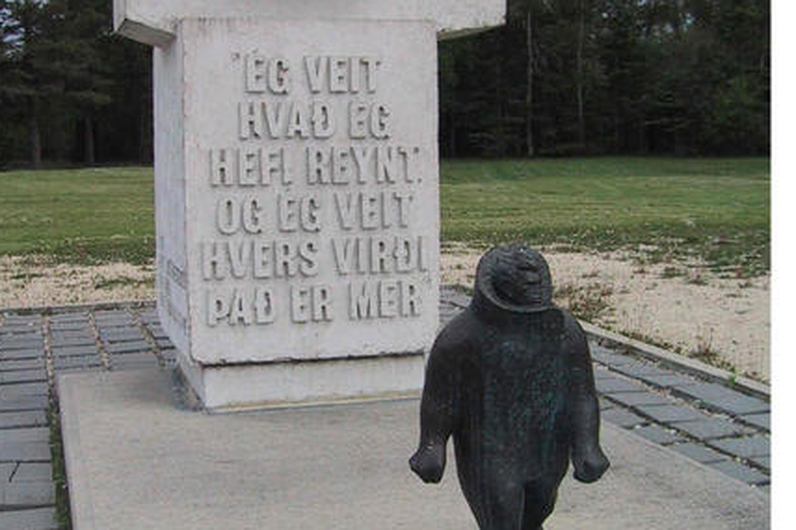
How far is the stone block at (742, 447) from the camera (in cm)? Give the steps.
Endpoints: (715, 443), (770, 454)
True size ≈ 26.7 cm
Size in pixels = sqrt((770 - 715)^2 + (454 - 443)^2) = 56 px
Focal length ≈ 1170 px
Distance = focal length * true size / size in pixels = 1170 * 26.7 / 56 = 557.8 cm
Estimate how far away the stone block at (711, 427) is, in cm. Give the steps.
Endpoints: (677, 426), (737, 426)
True size ≈ 30.4 cm
Size in pixels = 737 - 677 = 60 px
Distance = focal length * true size / size in pixels = 1170 * 30.4 / 60 = 592.8 cm
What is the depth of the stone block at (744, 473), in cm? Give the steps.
Endpoints: (717, 462), (768, 482)
True size ≈ 24.5 cm
Size in pixels = sqrt((768 - 717)^2 + (482 - 462)^2) = 55 px
Distance = focal length * true size / size in pixels = 1170 * 24.5 / 55 = 521.2 cm
